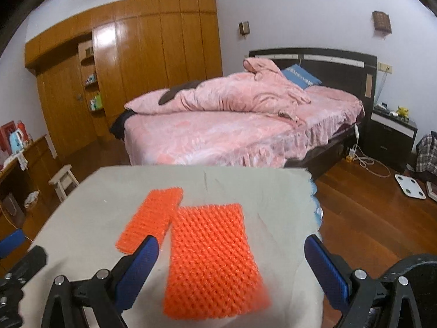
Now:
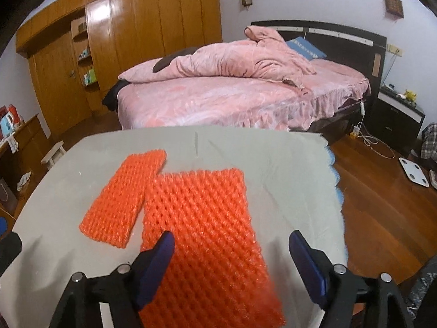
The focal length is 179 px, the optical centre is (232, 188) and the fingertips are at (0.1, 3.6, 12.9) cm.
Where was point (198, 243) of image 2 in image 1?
[212, 254]
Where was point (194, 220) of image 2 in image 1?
[208, 239]
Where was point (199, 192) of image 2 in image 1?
[211, 220]
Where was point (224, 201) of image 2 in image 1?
[229, 226]
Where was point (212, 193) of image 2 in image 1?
[220, 221]
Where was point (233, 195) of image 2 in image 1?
[234, 222]
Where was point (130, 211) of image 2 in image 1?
[160, 233]
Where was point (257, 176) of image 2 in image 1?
[253, 208]
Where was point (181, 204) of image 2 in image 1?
[198, 228]
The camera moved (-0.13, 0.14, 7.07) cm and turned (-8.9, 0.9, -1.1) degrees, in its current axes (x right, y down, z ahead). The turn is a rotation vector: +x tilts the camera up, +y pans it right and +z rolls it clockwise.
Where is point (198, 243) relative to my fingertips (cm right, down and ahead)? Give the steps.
Same point in image 1: (212, 254)
Lens distortion: too large to triangulate
Depth ≈ 12.6 cm
Right of the camera ≈ -2.5 cm
Down from the camera ≈ 4.1 cm
From the fingertips = (right, down, depth) − fingertips = (-2.5, 4.1, 12.6) − (0.1, 3.6, 12.9) = (-2.6, 0.5, -0.3) cm
Is that point where the fingertips would close? maybe
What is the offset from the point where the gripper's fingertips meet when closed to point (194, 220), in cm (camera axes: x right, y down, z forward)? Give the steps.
Same point in image 1: (208, 239)
Lens distortion: too large to triangulate
Depth ≈ 13.9 cm
Right of the camera = (x − centre x) × depth / focal length = (194 − 232) × 13.9 / 179 = -3.0 cm
Down from the camera = (y − centre y) × depth / focal length = (220 − 188) × 13.9 / 179 = 2.5 cm
From the fingertips = (right, down, depth) − fingertips = (-3.0, 2.5, 13.9) − (0.1, 3.6, 12.9) = (-3.1, -1.1, 1.0) cm
Is that point where the fingertips would close? maybe
